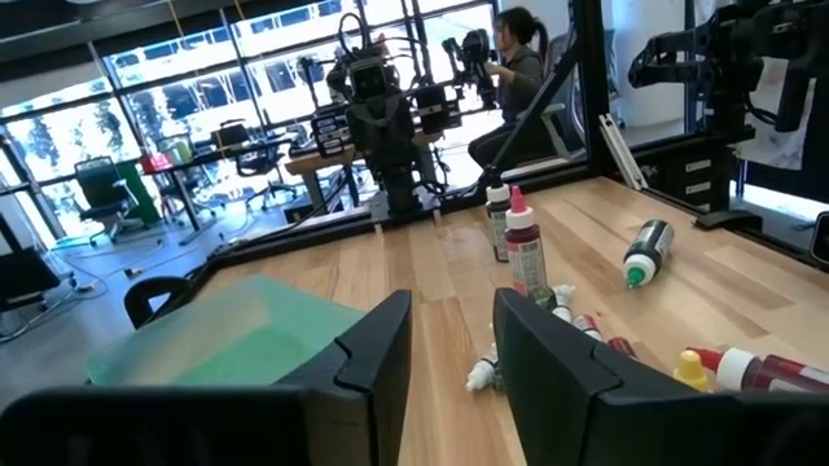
Q: Down or up in the picture: which way must the placed bottle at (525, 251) go to end up at the yellow cap at (692, 373)? Format: JSON
A: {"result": "down"}
Q: Would a finger opening of 2 cm be wide enough for the placed bottle? Format: JSON
A: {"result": false}
Q: To get to the placed bottle, which way along the depth axis does the yellow cap at (692, 373) move, closer to the camera or farther from it? Format: JSON
A: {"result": "farther"}
